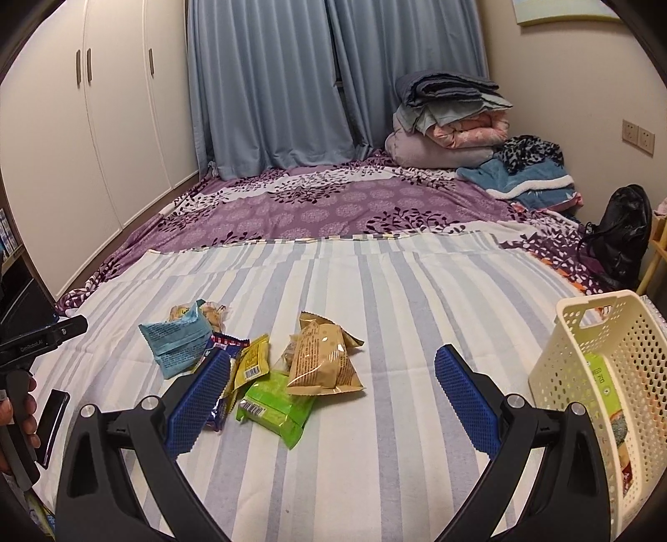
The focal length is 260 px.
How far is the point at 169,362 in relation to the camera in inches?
10.98

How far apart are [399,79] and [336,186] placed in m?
0.846

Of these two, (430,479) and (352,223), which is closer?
(430,479)

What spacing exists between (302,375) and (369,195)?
2.761ft

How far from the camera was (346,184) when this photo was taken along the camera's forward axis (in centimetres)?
107.4

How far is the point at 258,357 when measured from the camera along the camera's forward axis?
275 mm

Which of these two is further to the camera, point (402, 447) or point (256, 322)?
point (256, 322)

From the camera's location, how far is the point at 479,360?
257 millimetres

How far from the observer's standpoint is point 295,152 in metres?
1.373

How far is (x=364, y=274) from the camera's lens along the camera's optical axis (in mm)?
445

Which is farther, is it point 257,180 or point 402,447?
point 257,180

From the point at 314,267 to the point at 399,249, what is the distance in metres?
0.245

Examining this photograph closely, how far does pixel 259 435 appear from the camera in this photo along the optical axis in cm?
21.8

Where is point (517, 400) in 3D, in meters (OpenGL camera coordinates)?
(0.061, -0.041, -0.060)

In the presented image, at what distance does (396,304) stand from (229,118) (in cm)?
144.1

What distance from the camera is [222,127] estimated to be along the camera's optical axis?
122.4cm

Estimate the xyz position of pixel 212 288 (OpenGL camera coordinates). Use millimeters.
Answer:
(-235, -27, -465)

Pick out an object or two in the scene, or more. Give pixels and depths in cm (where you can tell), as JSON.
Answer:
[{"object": "tan packet", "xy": [321, 360], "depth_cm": 24.0}, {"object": "green pack", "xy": [600, 375]}, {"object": "cream basket", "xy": [575, 367]}, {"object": "green packet", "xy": [277, 407], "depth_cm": 22.1}, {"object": "striped bedsheet", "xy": [375, 292], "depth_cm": 39.7}]
